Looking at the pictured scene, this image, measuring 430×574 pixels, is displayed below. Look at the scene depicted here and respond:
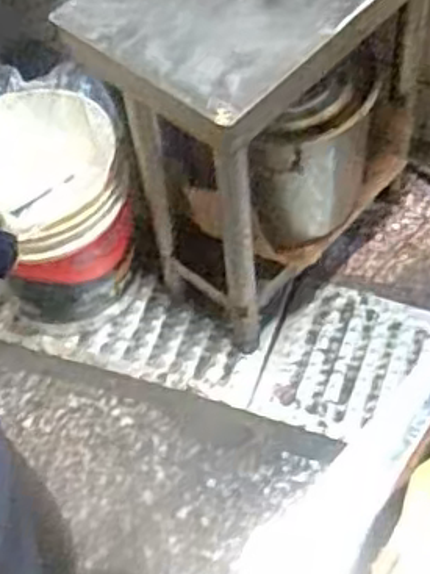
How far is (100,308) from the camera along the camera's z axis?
65.12 inches

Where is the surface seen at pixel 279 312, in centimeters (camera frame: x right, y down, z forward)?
(11.6, 4.4, 163.0)

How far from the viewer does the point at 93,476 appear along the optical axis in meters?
1.513

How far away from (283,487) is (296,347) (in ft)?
0.841

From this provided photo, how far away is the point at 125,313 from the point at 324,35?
0.754 meters

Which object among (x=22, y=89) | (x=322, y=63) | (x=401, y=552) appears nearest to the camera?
(x=401, y=552)

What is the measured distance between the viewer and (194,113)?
1.040m

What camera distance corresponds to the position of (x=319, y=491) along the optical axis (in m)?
1.453

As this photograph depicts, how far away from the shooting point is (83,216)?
141.1cm

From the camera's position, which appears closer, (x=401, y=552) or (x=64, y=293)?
(x=401, y=552)

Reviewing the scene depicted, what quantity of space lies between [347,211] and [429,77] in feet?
1.070

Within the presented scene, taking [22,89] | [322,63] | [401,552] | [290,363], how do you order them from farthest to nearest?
[290,363] > [22,89] > [322,63] > [401,552]

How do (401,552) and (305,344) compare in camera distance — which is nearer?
(401,552)

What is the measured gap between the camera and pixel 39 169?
1.566m

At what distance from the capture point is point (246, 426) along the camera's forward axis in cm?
152.9

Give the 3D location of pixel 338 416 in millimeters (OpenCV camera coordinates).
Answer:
(206, 214, 1522)

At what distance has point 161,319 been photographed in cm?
165.9

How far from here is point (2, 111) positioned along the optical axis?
5.021 feet

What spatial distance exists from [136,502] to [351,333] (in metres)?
0.466

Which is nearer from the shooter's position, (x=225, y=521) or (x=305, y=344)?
(x=225, y=521)

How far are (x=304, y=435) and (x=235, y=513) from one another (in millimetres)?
166

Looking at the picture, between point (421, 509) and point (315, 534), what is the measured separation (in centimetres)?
84.5

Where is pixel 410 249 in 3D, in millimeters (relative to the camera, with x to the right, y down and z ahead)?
(375, -72, 1720)
